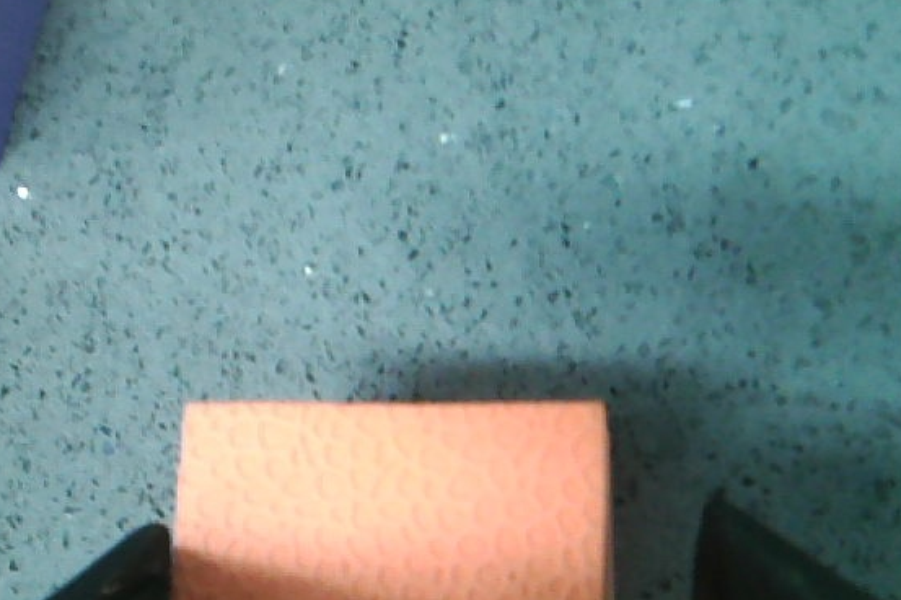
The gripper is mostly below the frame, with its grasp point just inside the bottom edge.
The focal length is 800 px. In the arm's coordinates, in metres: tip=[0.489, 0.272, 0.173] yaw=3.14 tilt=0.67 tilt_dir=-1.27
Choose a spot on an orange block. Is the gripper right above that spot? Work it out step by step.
Orange block: at (395, 579)
Spot straight below the gripper: (440, 573)
Gap right in the picture: about -0.002 m
Gap up in the picture: about 0.000 m
Picture right, in the arm's axes = (cos(yaw), sin(yaw)) = (cos(3.14), sin(3.14)) = (-1.000, 0.002)
Picture up, in the arm's axes = (-sin(yaw), cos(yaw)) = (-0.002, -1.000)
Move = gap right * picture right + gap up * picture up = -0.002 * (-1.000, 0.002) + 0.000 * (-0.002, -1.000) = (0.002, 0.000) m
New position = tip + move = (0.489, 0.272) + (0.002, 0.000) = (0.491, 0.272) m
Length of the move = sqrt(0.002^2 + 0.000^2) = 0.002 m
Lined up (within 0.02 m)? 0.002 < 0.02, so yes
